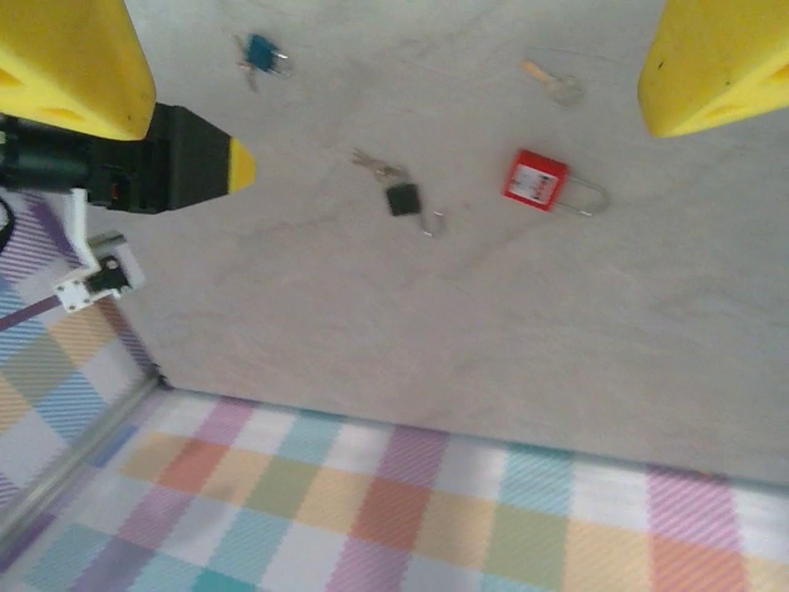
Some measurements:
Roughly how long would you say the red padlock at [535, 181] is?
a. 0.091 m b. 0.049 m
a
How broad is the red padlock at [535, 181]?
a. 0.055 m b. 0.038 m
b
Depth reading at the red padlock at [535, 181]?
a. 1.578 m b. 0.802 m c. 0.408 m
c
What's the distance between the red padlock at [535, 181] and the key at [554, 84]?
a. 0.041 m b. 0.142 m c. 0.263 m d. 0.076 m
d
